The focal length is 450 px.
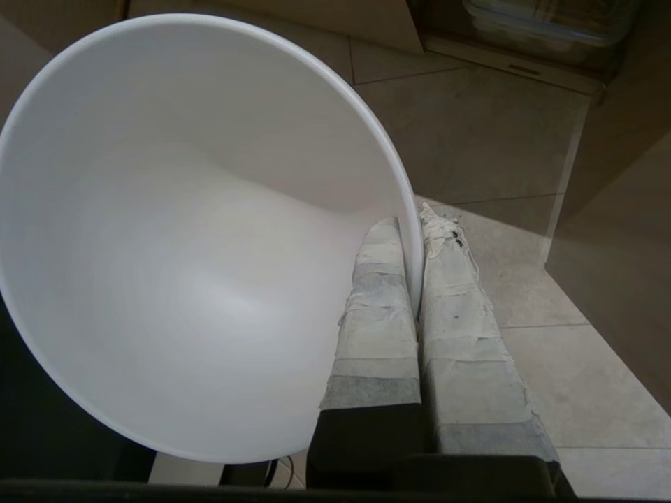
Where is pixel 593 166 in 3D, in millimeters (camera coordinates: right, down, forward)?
(497, -164, 830)

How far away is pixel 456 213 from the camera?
114.7 centimetres

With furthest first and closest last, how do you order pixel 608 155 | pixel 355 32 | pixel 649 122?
1. pixel 355 32
2. pixel 608 155
3. pixel 649 122

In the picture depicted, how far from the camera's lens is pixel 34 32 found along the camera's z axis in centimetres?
115.3

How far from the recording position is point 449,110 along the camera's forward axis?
1126 millimetres

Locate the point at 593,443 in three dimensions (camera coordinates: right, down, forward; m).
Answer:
(0.685, 0.510, 1.139)

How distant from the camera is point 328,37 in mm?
1180

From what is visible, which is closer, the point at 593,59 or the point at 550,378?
the point at 593,59

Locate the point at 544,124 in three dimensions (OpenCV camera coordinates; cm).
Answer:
(51.3, -31.2, 106.7)

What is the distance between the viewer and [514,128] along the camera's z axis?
108.8 cm

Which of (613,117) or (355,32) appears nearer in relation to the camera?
(613,117)

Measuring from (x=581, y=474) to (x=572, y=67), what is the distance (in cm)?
103.2

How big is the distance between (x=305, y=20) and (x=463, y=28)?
1.209 feet

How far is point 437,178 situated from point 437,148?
0.076 m

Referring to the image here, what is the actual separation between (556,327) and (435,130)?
59.7cm

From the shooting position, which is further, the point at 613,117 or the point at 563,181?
the point at 563,181

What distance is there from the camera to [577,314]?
1.103 meters

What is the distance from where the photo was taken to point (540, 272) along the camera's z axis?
43.70 inches

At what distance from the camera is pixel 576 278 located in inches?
30.19

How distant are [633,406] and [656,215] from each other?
0.850 m

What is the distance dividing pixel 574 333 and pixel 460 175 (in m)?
0.503

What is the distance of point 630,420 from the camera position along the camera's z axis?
1101mm

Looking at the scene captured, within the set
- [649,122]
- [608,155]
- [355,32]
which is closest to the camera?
[649,122]
